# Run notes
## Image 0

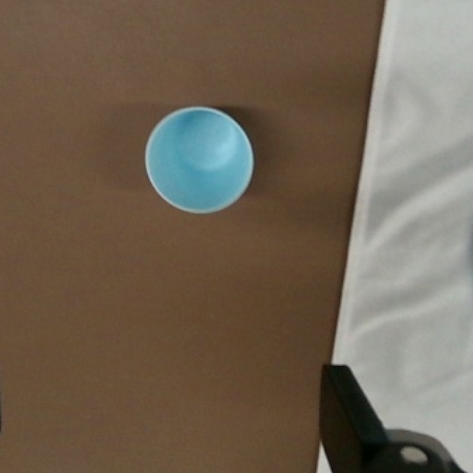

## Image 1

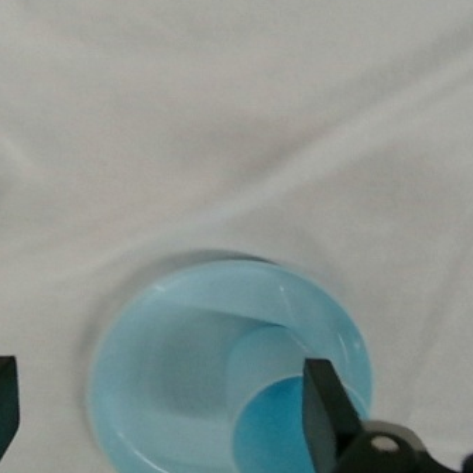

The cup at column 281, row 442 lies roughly 0.202 m from the fingertips.
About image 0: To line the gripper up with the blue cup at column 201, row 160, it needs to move 0.016 m right.
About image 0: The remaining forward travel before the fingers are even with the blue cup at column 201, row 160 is 0.294 m.
